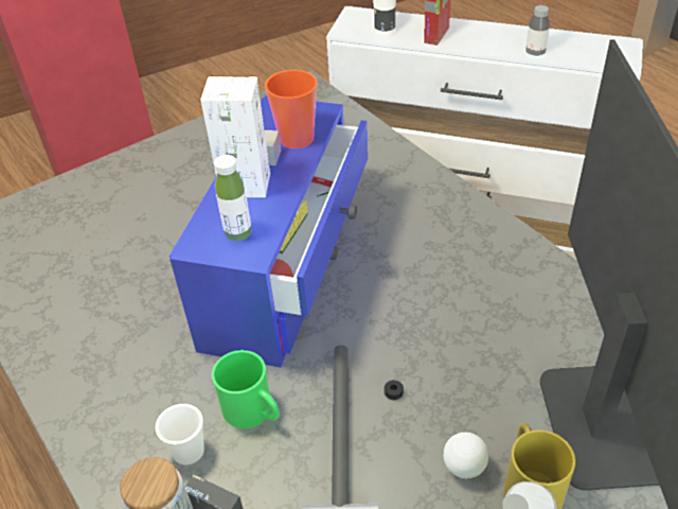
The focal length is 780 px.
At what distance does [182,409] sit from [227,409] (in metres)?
0.069

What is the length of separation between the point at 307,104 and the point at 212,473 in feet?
2.038

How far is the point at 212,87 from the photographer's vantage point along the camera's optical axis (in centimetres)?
119.7

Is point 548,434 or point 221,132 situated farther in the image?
point 221,132

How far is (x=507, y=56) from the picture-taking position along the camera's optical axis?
1.791 metres

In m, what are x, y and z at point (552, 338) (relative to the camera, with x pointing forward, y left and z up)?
(1.348, -0.373, -0.147)

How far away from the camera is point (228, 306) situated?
4.109ft

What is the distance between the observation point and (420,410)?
125.6 centimetres

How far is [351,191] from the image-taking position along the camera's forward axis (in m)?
1.429

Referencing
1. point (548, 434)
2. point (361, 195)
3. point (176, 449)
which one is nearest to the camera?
point (548, 434)

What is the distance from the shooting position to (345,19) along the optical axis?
1951mm

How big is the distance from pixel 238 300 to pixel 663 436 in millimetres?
646

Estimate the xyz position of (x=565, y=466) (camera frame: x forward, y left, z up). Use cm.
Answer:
(109.7, -32.2, -30.1)

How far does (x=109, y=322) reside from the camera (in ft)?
4.678

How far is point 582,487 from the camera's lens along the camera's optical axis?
44.71 inches

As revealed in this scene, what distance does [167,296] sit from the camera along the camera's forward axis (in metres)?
1.466

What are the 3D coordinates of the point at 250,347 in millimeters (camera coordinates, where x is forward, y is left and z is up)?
(1314, 149, -156)

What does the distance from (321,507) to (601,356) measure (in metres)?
0.460

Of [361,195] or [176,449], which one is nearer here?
[176,449]

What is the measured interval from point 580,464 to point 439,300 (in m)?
0.395

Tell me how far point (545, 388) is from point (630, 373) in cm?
20.3

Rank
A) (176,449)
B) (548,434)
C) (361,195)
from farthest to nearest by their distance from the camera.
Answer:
1. (361,195)
2. (176,449)
3. (548,434)
